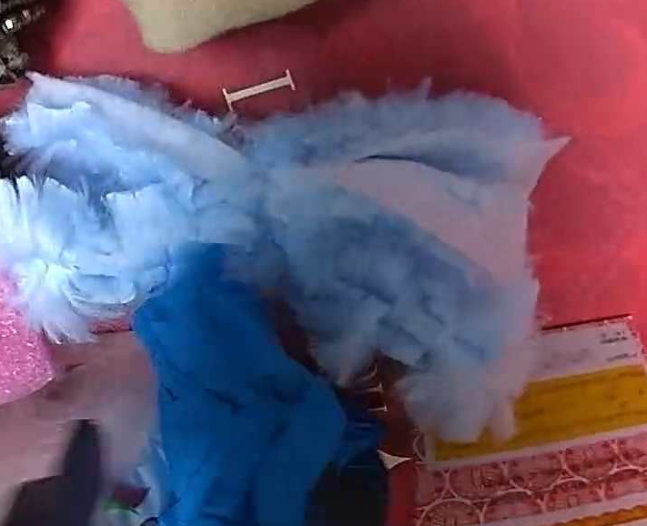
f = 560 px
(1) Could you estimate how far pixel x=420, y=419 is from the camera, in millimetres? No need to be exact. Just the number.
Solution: 107
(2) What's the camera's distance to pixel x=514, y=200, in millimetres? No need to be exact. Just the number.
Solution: 116
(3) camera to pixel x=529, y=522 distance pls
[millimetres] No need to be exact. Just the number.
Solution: 109
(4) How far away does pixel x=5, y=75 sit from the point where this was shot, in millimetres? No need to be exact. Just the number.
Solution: 113
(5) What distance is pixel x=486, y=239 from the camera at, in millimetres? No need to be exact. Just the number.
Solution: 108
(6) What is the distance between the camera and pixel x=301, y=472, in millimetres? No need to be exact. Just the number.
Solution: 100
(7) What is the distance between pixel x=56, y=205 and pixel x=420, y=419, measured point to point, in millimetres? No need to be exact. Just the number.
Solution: 83
